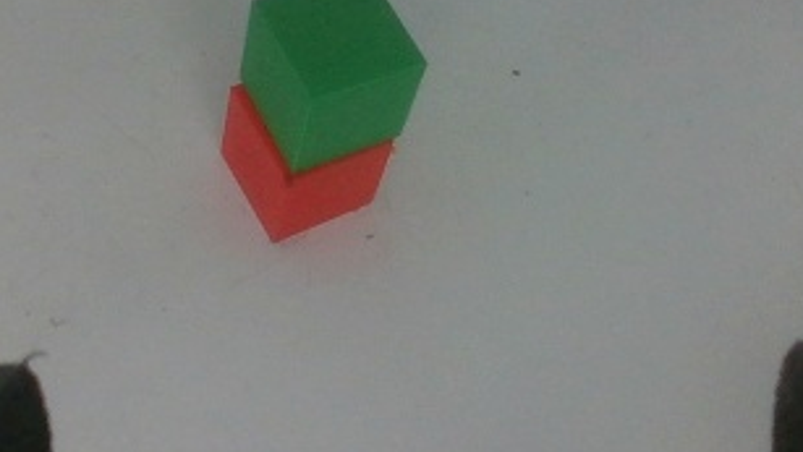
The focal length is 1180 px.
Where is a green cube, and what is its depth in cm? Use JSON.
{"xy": [330, 61], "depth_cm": 42.4}
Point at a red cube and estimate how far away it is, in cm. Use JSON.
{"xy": [302, 199], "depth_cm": 47.1}
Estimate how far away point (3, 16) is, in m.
0.533
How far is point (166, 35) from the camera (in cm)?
54.1
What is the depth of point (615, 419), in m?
0.475
